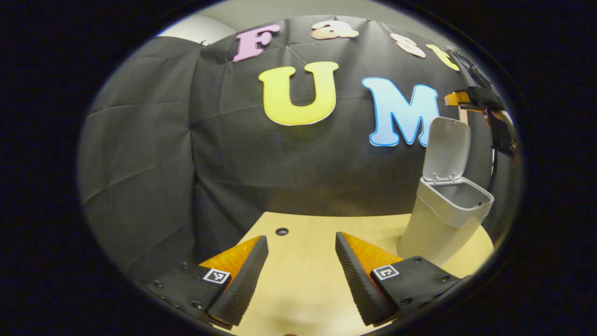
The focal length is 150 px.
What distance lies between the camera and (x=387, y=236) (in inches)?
19.38

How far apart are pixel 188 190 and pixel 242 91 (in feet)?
2.427

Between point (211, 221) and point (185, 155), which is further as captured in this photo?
point (211, 221)

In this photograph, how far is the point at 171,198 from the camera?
0.616 metres

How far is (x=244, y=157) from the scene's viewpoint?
0.710 meters

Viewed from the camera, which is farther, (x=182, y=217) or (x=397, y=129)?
(x=182, y=217)

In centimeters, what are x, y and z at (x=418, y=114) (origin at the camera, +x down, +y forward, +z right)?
(-28.6, 44.2, 52.2)

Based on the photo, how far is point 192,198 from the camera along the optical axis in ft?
2.570

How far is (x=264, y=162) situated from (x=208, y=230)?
77.6 centimetres

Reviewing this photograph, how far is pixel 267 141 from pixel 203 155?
453mm

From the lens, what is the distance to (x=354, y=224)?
62.5 centimetres

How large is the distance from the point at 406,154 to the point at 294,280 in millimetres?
704

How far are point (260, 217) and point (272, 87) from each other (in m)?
0.736

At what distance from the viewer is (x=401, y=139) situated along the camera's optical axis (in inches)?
20.40

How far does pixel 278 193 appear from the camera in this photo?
0.719 meters

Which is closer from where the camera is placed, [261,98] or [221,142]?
[261,98]

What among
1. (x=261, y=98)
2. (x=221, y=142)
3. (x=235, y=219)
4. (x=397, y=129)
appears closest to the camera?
(x=397, y=129)

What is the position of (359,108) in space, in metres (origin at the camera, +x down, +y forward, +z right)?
(-0.303, 0.538, 0.256)

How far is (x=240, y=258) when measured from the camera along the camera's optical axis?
0.314 feet

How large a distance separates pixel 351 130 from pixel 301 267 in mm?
617

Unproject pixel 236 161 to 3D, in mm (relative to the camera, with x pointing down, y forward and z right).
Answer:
(-64, 727, -323)

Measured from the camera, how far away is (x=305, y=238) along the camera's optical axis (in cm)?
56.5

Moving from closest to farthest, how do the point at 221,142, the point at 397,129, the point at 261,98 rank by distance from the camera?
the point at 397,129, the point at 261,98, the point at 221,142
